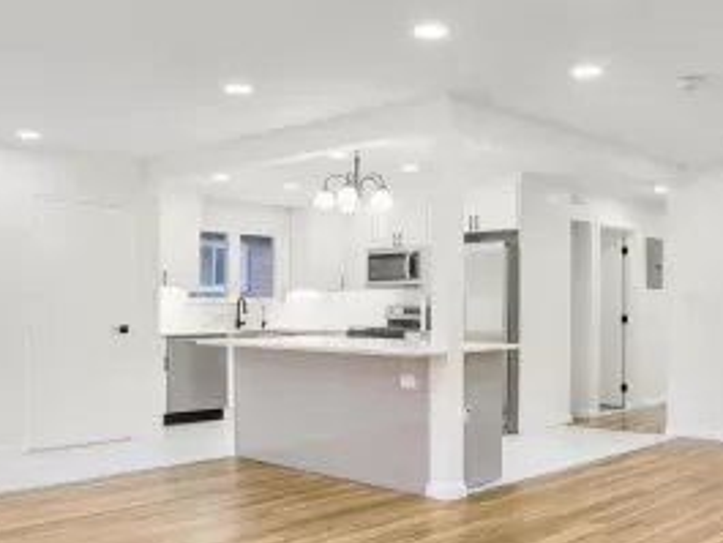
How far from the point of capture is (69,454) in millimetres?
6849

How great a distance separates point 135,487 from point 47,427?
188cm

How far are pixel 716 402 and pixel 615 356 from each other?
2.08 m

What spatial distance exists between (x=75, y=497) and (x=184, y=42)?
2891mm

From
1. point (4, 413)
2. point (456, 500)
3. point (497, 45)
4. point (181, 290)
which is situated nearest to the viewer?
point (497, 45)

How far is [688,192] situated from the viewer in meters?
7.22

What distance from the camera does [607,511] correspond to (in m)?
4.59

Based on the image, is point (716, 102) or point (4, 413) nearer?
point (716, 102)

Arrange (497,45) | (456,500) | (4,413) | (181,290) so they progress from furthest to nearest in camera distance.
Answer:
1. (181,290)
2. (4,413)
3. (456,500)
4. (497,45)

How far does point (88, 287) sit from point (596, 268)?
5.05m

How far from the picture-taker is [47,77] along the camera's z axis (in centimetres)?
502

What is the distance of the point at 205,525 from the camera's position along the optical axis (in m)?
4.56

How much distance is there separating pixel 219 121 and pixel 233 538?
3021 millimetres

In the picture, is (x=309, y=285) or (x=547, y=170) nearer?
(x=547, y=170)

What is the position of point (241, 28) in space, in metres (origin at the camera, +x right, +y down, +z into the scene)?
(-0.53, -1.13, 3.98)

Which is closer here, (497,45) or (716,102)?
(497,45)

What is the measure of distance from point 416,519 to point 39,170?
450 centimetres

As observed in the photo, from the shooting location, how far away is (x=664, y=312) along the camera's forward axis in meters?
9.56

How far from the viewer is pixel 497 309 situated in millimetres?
7615

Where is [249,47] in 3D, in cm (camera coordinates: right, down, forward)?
(-53, -112, 427)

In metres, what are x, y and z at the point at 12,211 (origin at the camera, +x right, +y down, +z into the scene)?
(-2.75, -0.46, 7.00)

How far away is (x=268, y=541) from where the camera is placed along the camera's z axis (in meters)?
4.20

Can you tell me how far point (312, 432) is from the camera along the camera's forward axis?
5994mm
